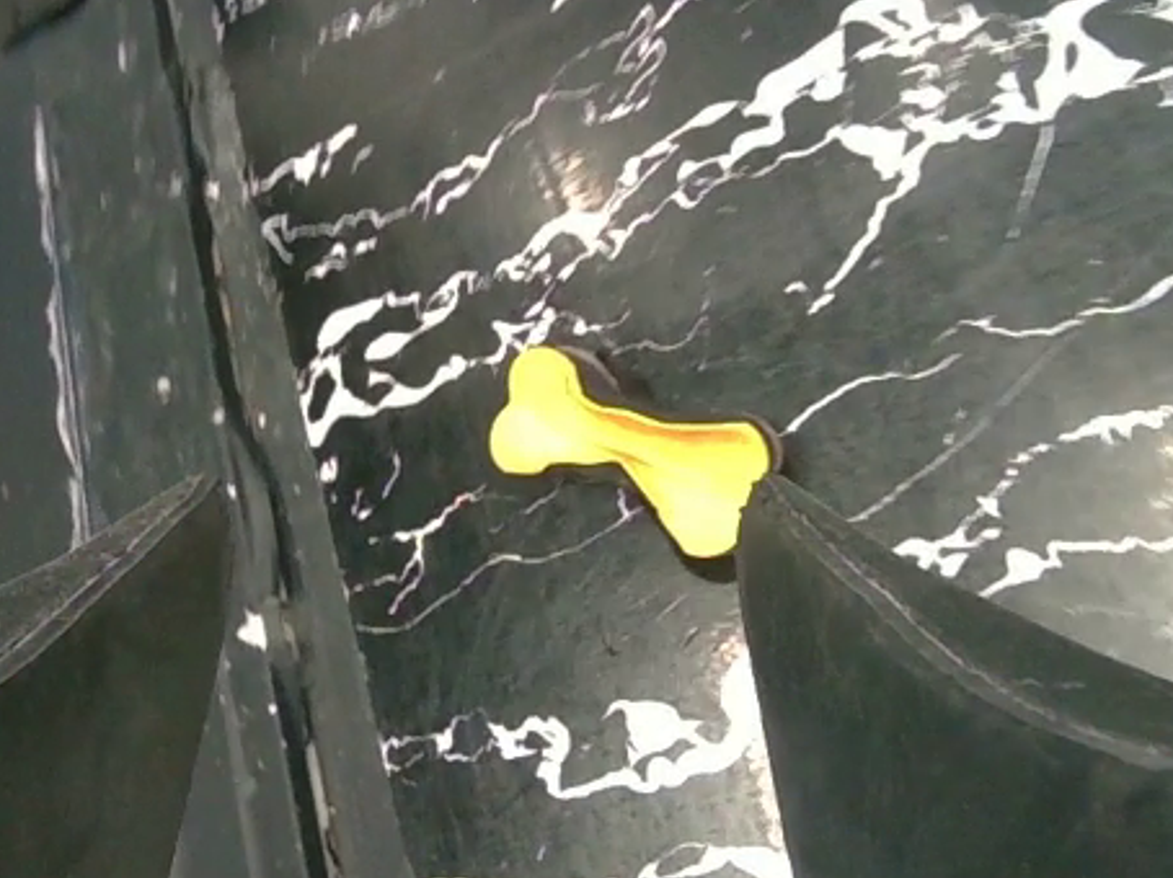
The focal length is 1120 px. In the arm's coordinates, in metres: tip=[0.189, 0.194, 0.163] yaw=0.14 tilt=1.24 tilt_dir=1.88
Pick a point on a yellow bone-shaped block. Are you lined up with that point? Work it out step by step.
Yellow bone-shaped block: at (696, 466)
Spot straight below the gripper: (734, 601)
Error right in the picture ≈ 0.000 m
Error up in the picture ≈ 0.029 m
Picture right, in the arm's axes = (cos(yaw), sin(yaw)) = (cos(0.14), sin(0.14)) = (0.990, 0.140)
Picture up, in the arm's axes = (-sin(yaw), cos(yaw)) = (-0.140, 0.990)
Move = error right × picture right + error up × picture up = 0.000 × (0.990, 0.140) + 0.029 × (-0.140, 0.990) = (-0.004, 0.029) m
New position = tip + move = (0.189, 0.194) + (-0.004, 0.029) = (0.185, 0.223) m
Length of the move = √((-0.004)² + 0.029²) = 0.029 m
Lined up (within 0.02 m)? 0.029 ≥ 0.02, so no
